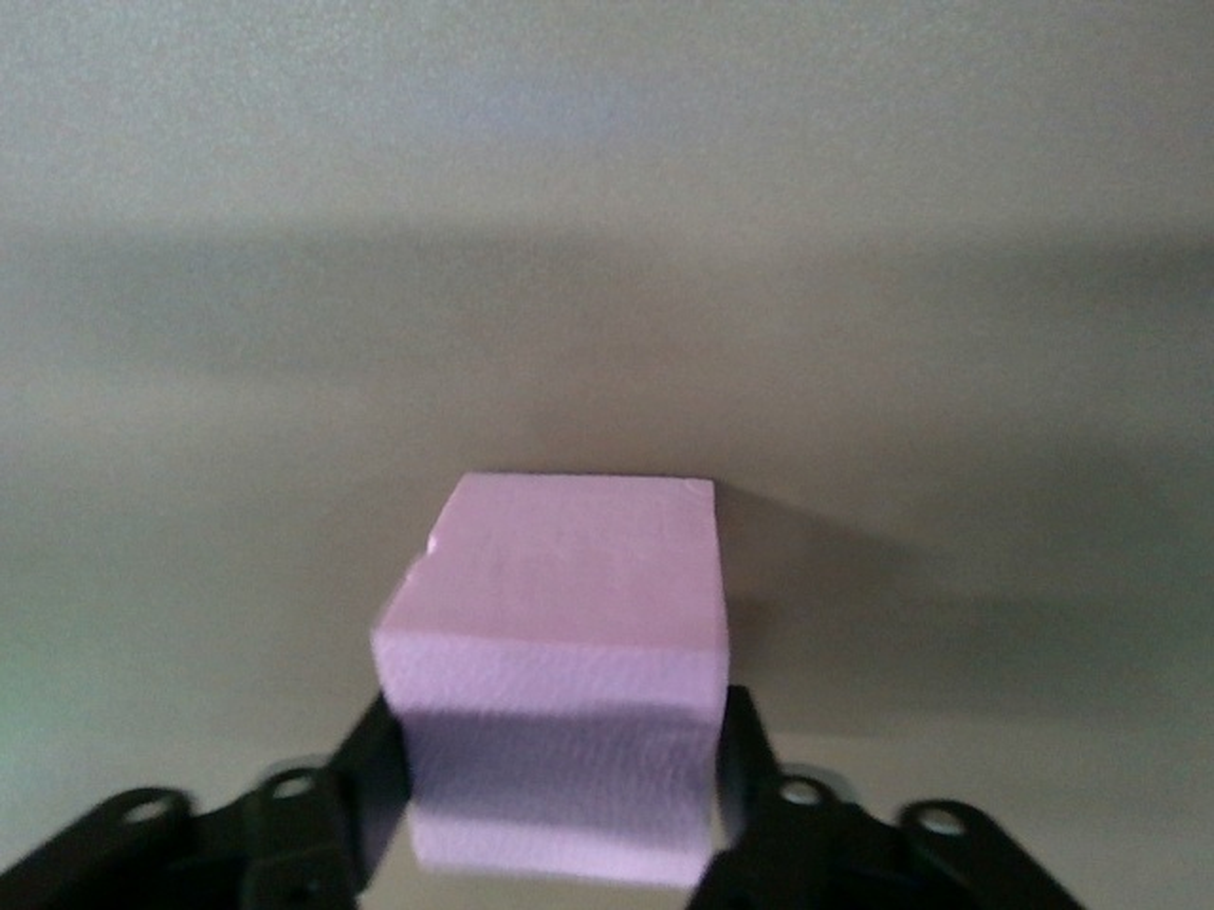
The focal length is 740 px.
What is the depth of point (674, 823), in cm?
13.1
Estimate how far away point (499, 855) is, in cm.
13.9
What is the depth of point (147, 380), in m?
0.18
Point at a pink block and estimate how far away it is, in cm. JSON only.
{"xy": [551, 645], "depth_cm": 11.8}
